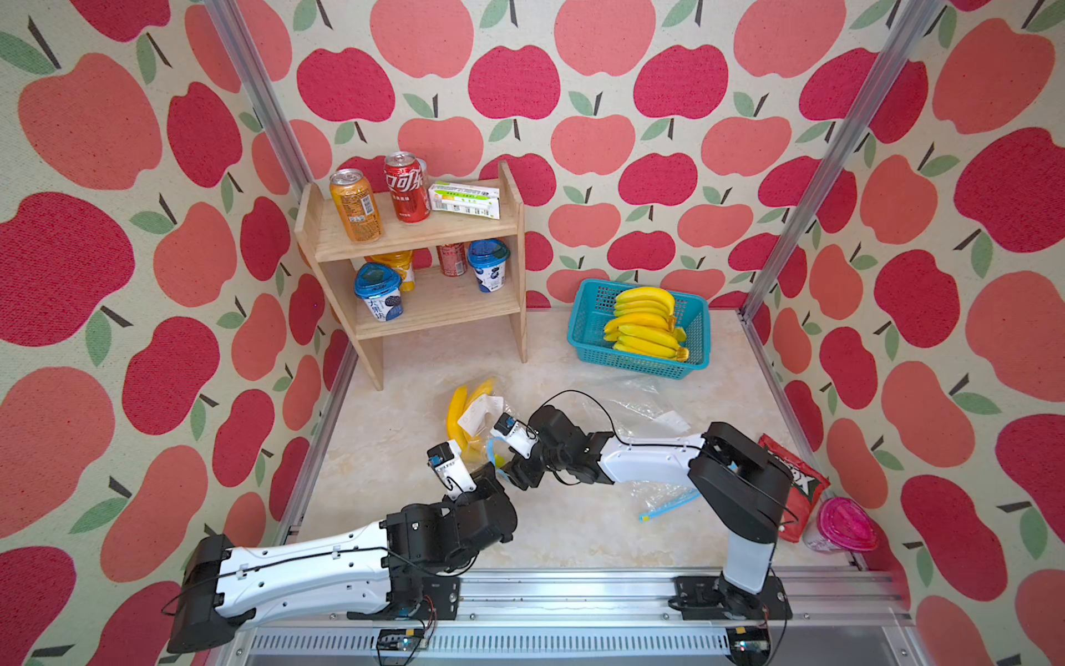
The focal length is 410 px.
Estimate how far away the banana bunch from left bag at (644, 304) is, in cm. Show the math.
True span ≈ 15.9 cm
Opposite edges: (614, 304), (674, 304)
Span in the image = 674 − 614 = 60 px
Distance from the camera = focal length × true span ÷ span in the image = 410 × 15.9 ÷ 60 = 108.7 cm
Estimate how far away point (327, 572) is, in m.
0.483
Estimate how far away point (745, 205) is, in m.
1.013
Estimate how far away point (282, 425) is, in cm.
88.9
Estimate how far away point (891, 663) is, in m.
0.705
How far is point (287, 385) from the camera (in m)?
0.910
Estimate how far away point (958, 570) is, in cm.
65.1
